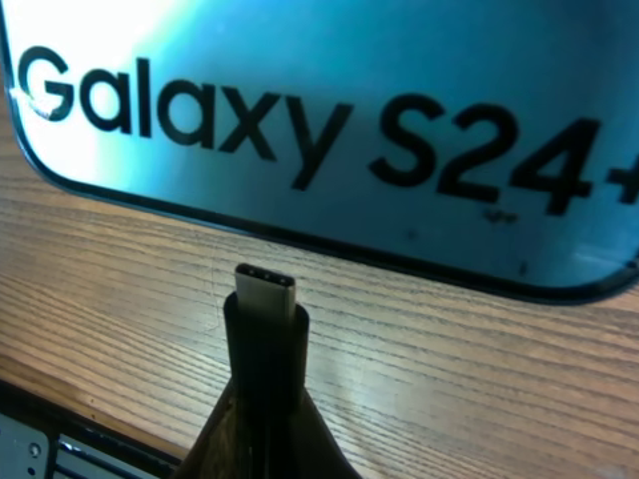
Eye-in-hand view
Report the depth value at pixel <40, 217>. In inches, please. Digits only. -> 10.2
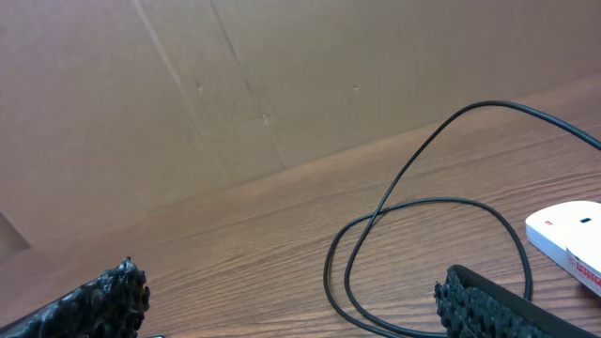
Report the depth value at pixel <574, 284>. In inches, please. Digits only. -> 9.5
